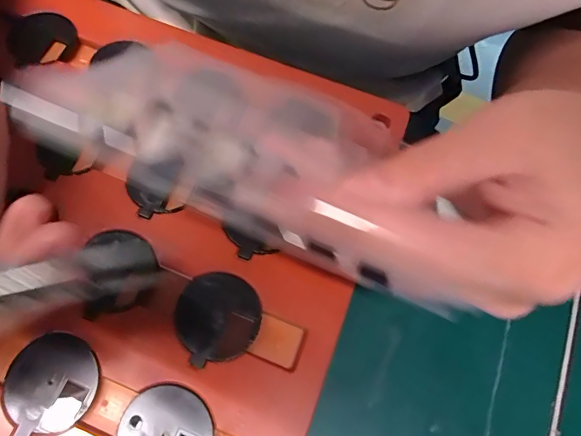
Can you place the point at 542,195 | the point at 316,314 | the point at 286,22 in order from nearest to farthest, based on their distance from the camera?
the point at 542,195, the point at 316,314, the point at 286,22

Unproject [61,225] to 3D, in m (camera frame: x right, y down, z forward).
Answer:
(-0.056, 0.002, 0.097)

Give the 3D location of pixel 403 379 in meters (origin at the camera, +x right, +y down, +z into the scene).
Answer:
(0.038, 0.056, 0.151)

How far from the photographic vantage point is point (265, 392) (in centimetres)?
13.4

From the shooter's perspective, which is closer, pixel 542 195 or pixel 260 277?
pixel 542 195

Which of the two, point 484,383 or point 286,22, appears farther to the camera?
point 286,22

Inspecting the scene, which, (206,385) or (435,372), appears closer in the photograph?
(206,385)

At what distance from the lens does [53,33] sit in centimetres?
17.8

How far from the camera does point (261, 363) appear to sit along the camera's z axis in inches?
5.42

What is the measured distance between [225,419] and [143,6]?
28.6 cm

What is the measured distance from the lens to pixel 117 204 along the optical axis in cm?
15.2

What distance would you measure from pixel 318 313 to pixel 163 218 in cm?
6.6

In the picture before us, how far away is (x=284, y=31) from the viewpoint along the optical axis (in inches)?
9.01

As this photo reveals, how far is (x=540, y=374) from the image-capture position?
0.160m

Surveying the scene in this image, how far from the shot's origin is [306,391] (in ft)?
0.444

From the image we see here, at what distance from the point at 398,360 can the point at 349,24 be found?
0.152 metres

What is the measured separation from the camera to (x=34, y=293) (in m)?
0.091

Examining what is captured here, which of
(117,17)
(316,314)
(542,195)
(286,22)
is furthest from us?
(286,22)

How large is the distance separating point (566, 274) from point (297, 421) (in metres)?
0.084

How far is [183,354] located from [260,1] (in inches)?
6.69

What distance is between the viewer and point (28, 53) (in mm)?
172

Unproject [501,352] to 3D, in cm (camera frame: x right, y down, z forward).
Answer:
(7.4, 4.9, 16.0)

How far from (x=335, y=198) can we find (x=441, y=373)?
0.078m
